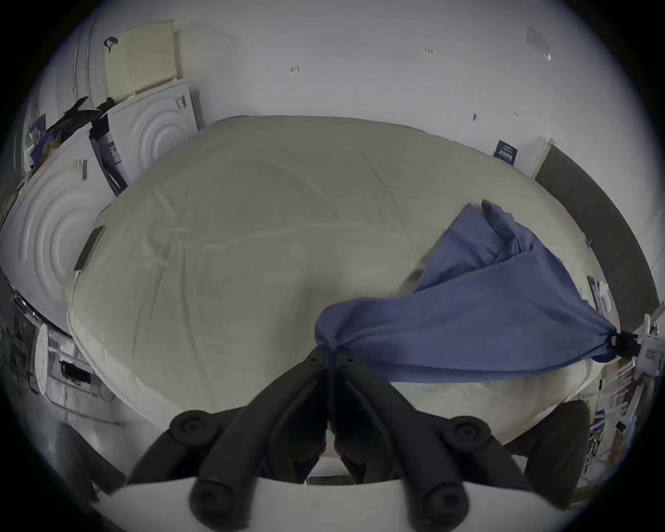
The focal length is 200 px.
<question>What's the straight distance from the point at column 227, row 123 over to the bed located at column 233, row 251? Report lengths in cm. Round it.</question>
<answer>About 94 cm</answer>
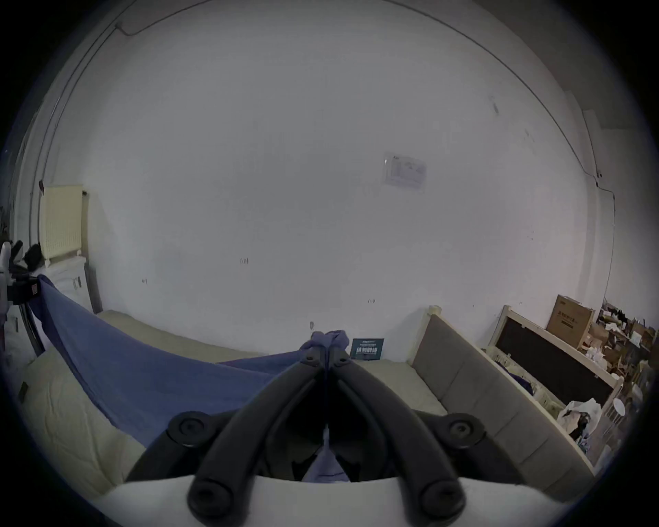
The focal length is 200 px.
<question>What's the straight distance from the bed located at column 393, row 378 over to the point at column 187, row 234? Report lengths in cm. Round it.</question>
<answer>About 120 cm</answer>
